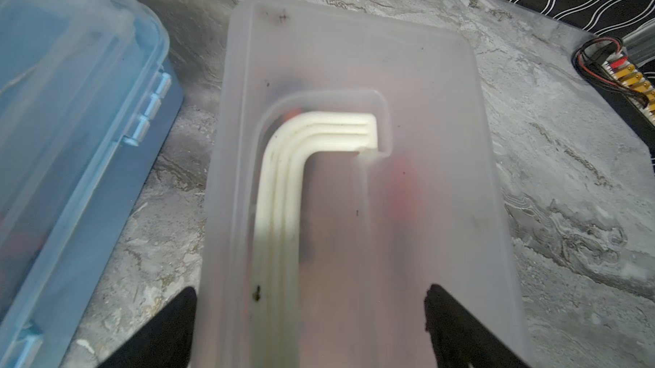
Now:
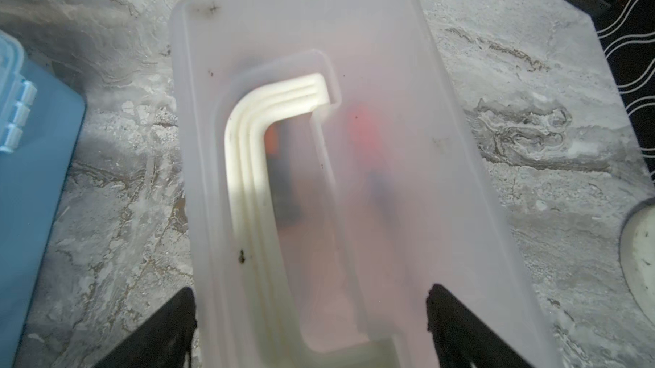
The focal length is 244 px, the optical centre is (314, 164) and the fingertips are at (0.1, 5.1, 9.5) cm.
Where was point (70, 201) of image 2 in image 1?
[149, 197]
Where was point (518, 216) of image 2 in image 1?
[576, 325]
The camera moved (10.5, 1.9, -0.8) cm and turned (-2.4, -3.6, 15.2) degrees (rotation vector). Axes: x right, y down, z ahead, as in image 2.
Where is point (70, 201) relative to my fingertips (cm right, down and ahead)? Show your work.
Match in image 1: (149, 197)
Lens distortion: small
Without the rotation = (149, 197) rotated by (2.4, 3.6, -15.2) degrees = (184, 224)
Shift in x = 184 - 70 = 114 px
Pixels from centre = 184 - 314 = -130 px
Depth = (focal length · move right - pixels from centre · move ahead) / shift = (244 · 10.5 - (-130) · (-0.8)) / 114 = (2562 - 104) / 114 = 2458 / 114 = 21.6 cm
Right of the camera ≈ -21.6 cm
Down from the camera ≈ 3.1 cm
From the fingertips = (right, down, depth) - fingertips = (-21.6, 3.1, 21.6) - (0.1, 5.1, 9.5) = (-21.7, -2.0, 12.1) cm
If I closed now, would that point be between the fingertips? no
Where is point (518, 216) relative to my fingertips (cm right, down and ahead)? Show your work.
Match in image 1: (576, 325)
Lens distortion: small
Without the rotation = (576, 325) rotated by (2.4, 3.6, -15.2) degrees = (640, 243)
Shift in x = 640 - 518 = 122 px
Pixels from centre = 640 - 314 = 326 px
Depth = (focal length · move right - pixels from centre · move ahead) / shift = (244 · 10.5 - 326 · (-0.8)) / 122 = (2562 - (-260.8)) / 122 = 2822.8 / 122 = 23.1 cm
Right of the camera ≈ 19.5 cm
Down from the camera ≈ 4.7 cm
From the fingertips = (right, down, depth) - fingertips = (19.5, 4.7, 23.1) - (0.1, 5.1, 9.5) = (19.4, -0.4, 13.6) cm
If I closed now, would that point be between the fingertips? no
